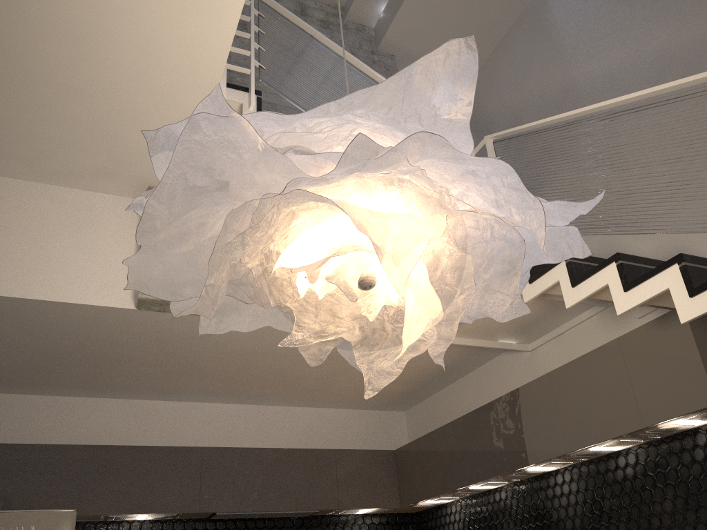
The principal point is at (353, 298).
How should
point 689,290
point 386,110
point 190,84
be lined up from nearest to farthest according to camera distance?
point 386,110, point 689,290, point 190,84

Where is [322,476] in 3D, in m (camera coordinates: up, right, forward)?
(-1.58, -0.27, 5.42)

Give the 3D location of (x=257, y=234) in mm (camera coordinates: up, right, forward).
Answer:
(137, -204, 1303)

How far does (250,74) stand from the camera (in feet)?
11.8

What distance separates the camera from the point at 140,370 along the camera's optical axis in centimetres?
478

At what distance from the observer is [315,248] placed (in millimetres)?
1359

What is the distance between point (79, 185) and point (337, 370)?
2402mm

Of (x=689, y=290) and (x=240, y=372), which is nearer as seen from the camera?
(x=689, y=290)

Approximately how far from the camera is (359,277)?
1298 millimetres

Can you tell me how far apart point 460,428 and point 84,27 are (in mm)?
3698

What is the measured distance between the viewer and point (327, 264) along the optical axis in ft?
4.52

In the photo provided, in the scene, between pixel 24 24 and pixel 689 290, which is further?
pixel 24 24

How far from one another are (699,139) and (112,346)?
3.72 m

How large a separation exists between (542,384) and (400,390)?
1930 mm

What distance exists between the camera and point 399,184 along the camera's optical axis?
1.31 metres

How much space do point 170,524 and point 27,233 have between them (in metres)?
2.68

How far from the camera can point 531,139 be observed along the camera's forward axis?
11.4ft

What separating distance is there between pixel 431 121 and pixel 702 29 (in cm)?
334

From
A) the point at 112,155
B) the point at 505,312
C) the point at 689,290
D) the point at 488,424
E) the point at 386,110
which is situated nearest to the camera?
the point at 386,110

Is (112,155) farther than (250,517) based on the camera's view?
No

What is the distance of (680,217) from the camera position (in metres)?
2.53

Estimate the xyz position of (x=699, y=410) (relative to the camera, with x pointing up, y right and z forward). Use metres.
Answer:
(-0.55, 1.70, 3.01)

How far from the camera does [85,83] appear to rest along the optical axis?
3.21 meters
